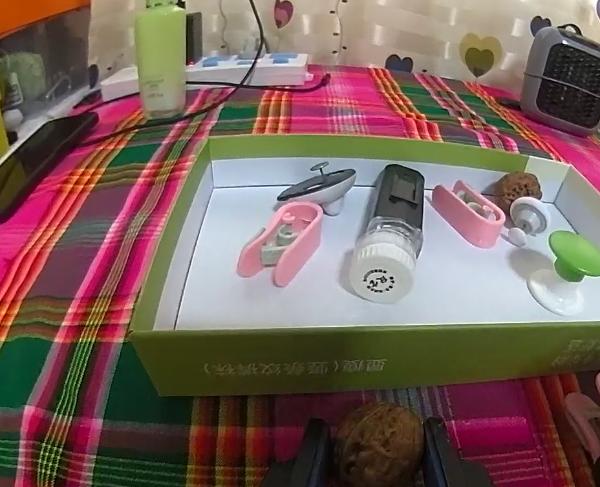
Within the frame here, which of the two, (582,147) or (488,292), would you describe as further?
(582,147)

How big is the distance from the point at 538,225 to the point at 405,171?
84 millimetres

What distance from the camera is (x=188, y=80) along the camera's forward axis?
17.05 inches

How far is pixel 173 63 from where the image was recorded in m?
0.336

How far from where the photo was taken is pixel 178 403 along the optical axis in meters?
0.132

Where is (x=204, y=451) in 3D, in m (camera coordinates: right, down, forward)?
(-0.035, 0.067, 0.117)

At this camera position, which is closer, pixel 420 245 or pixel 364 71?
pixel 420 245

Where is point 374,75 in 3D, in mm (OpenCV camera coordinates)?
(89, -231, 499)

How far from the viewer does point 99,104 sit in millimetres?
427

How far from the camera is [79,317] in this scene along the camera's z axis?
0.545 feet

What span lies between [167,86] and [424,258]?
290 mm

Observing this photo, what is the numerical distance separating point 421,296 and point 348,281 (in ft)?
0.111

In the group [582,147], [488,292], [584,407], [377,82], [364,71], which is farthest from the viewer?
[364,71]

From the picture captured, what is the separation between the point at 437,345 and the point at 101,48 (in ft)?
2.038

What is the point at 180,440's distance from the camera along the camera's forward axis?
0.396ft

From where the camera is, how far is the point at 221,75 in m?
0.428

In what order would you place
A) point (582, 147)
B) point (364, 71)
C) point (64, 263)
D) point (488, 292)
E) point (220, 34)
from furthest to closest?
1. point (220, 34)
2. point (364, 71)
3. point (582, 147)
4. point (64, 263)
5. point (488, 292)

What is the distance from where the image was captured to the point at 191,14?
41.2cm

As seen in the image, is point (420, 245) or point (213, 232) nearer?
point (420, 245)

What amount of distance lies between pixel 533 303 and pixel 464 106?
1.082ft

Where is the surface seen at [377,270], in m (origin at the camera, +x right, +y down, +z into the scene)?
(0.031, 0.011, 0.157)

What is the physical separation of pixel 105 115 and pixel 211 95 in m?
0.121

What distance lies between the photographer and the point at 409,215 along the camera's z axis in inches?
7.33
